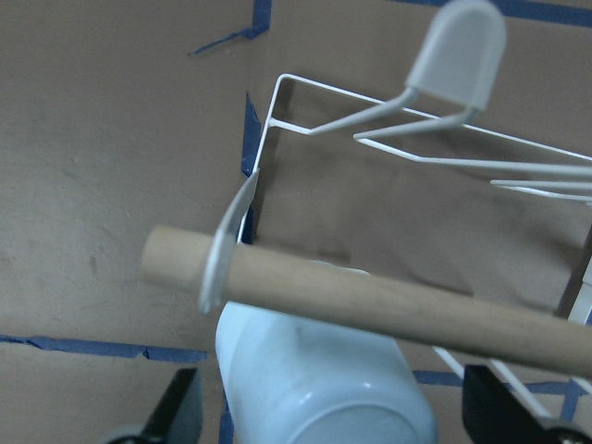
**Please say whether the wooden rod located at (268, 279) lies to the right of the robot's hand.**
no

